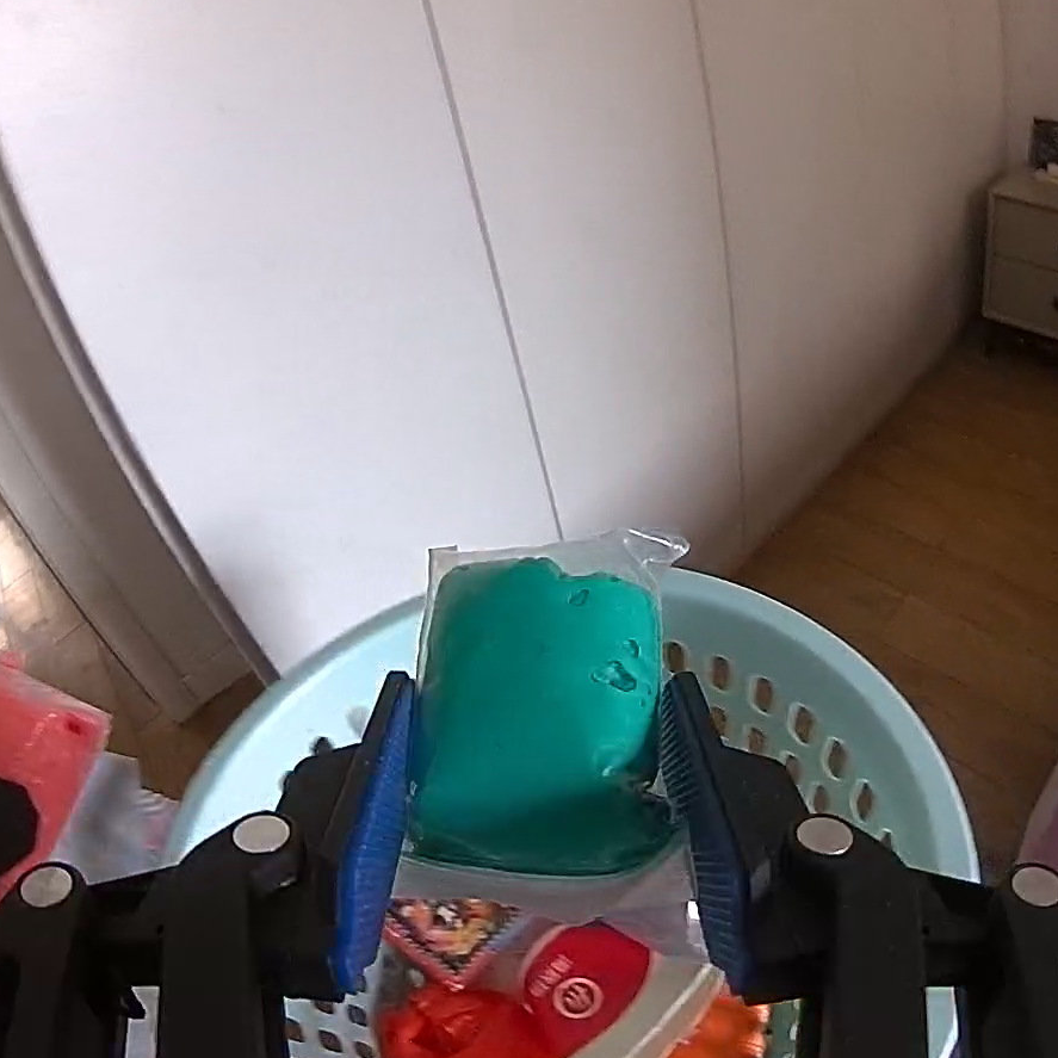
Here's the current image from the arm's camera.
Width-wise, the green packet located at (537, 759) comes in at 3.6 centimeters.
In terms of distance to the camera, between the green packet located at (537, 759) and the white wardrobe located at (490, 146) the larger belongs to the white wardrobe.
